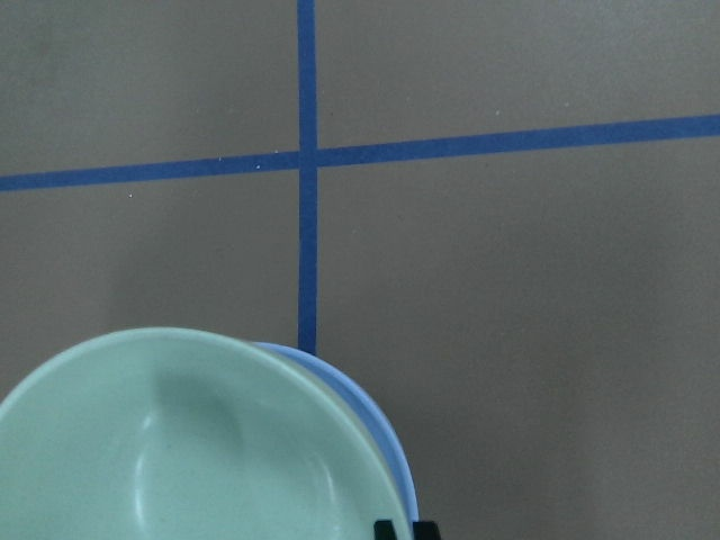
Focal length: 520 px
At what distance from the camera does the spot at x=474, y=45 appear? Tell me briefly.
It's about 26.5 cm away.
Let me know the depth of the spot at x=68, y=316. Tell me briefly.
Approximately 30.5 cm.
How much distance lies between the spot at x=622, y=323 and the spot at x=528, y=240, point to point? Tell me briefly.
Approximately 5.7 cm.
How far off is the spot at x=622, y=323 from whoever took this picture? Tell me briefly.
23.7 cm.
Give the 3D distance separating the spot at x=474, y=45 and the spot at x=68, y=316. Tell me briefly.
Roughly 27.4 cm in a straight line.
